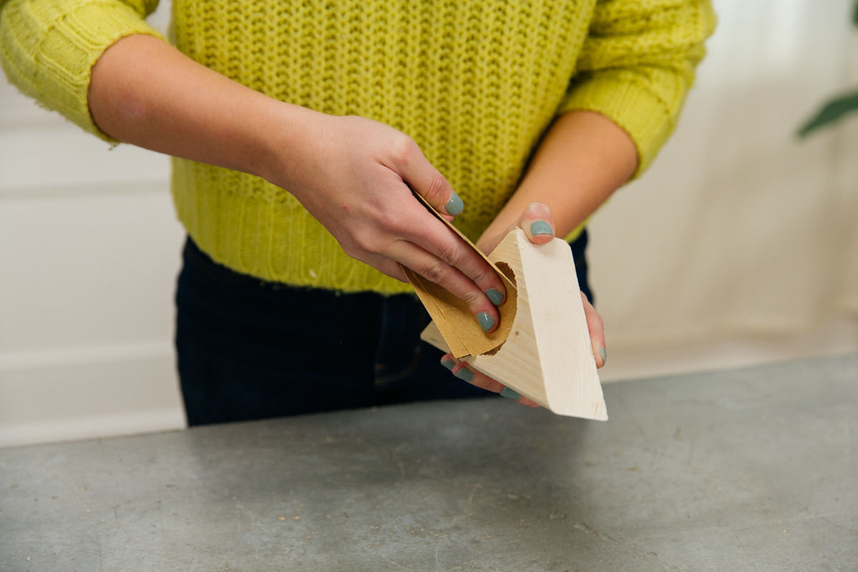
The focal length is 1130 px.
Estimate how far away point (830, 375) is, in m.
0.976
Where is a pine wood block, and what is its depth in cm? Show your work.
Location: (542, 332)
Endpoints: (516, 229), (563, 414)
Span in pixels = sqrt((563 - 516)**2 + (414 - 229)**2) = 191 px
Actual span ~ 11.6 cm
Depth = focal length * actual span / span in pixels = 1130 * 11.6 / 191 = 68.6 cm
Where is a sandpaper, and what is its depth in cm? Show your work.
Location: (460, 311)
Endpoints: (415, 193), (489, 351)
Span in pixels = sqrt((489 - 415)**2 + (351 - 193)**2) = 174 px
Actual span ~ 11.4 cm
Depth = focal length * actual span / span in pixels = 1130 * 11.4 / 174 = 74.0 cm
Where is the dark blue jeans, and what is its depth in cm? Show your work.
Location: (303, 347)
Endpoints: (176, 343), (588, 295)
Span in pixels = sqrt((588 - 176)**2 + (343 - 295)**2) = 415 px
Actual span ~ 33.1 cm
Depth = focal length * actual span / span in pixels = 1130 * 33.1 / 415 = 90.1 cm
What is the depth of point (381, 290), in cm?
85.5
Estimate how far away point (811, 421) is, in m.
0.897
